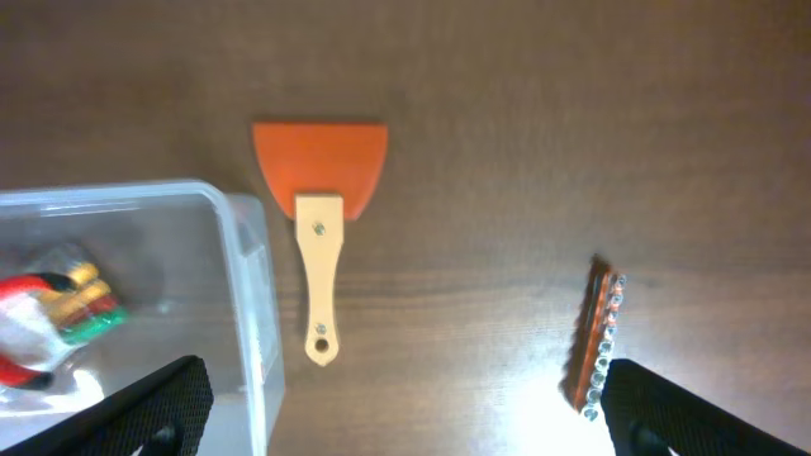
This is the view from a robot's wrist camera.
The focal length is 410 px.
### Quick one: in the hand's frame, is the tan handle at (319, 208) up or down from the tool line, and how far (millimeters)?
46 down

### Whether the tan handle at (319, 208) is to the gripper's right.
Nope

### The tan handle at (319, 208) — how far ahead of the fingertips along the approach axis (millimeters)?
218

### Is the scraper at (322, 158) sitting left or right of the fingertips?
left

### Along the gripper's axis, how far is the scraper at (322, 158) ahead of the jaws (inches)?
9.2

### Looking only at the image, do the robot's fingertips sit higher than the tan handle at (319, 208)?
Nope

